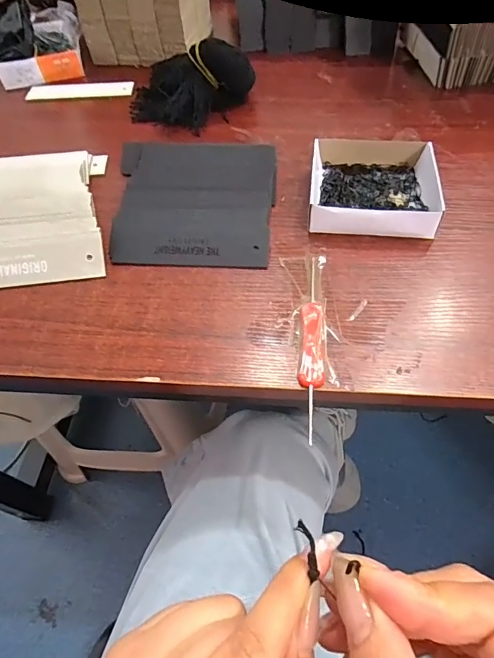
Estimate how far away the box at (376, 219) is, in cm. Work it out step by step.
Endpoints: (309, 192), (443, 192)
Physical size: about 11.7 cm
Size in the image = 443 - 309 = 134 px
Focal length: about 420 px
Depth = focal length * physical size / size in the image = 420 * 11.7 / 134 = 36.7 cm
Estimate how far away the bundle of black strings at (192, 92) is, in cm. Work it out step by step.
Endpoints: (133, 121), (239, 48)
Physical size: about 14.0 cm
Size in the image = sqrt((239 - 133)^2 + (121 - 48)^2) = 129 px
Depth = focal length * physical size / size in the image = 420 * 14.0 / 129 = 45.6 cm
